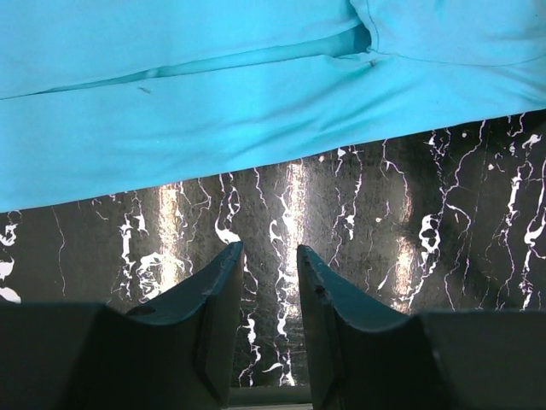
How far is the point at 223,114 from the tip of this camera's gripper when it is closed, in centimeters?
19.7

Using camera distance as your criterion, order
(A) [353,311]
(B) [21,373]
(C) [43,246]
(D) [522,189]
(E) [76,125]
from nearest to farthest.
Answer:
(B) [21,373]
(A) [353,311]
(E) [76,125]
(C) [43,246]
(D) [522,189]

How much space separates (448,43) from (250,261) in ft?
0.938

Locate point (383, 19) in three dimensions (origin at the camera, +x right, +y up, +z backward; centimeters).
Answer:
(9.9, 17.0, -29.7)

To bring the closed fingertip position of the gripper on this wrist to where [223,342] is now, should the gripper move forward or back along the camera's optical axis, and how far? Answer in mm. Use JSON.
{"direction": "back", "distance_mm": 63}

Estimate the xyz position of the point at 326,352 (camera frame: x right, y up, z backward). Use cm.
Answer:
(1.1, -3.0, -6.9)

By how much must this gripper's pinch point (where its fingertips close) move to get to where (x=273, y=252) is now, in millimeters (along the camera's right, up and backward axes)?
(1, -27, -198)

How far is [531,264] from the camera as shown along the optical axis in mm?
388

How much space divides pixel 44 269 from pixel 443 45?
44.0cm

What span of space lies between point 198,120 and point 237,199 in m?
0.083

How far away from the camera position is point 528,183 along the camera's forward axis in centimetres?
36.7

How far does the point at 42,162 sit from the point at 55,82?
0.072m

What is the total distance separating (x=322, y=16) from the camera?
0.988 ft

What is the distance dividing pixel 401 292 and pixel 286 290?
132mm

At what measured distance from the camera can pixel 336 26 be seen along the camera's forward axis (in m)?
0.304

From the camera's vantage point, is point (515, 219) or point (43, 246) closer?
point (43, 246)

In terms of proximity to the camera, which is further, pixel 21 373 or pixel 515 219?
pixel 515 219

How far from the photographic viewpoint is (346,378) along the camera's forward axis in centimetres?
6.0

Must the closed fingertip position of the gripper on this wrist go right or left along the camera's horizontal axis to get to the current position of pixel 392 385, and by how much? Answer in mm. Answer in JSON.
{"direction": "right", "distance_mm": 16}

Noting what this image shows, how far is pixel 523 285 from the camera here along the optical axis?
392 mm

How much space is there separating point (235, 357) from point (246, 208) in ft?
0.548

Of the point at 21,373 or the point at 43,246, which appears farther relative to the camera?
the point at 43,246

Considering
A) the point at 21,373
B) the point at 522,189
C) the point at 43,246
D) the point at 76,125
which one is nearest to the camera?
the point at 21,373

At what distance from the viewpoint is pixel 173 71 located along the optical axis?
29.9 centimetres

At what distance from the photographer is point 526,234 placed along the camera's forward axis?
379 millimetres

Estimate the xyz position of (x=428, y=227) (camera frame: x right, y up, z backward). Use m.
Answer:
(0.169, -0.021, -0.363)

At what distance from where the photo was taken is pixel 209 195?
327mm
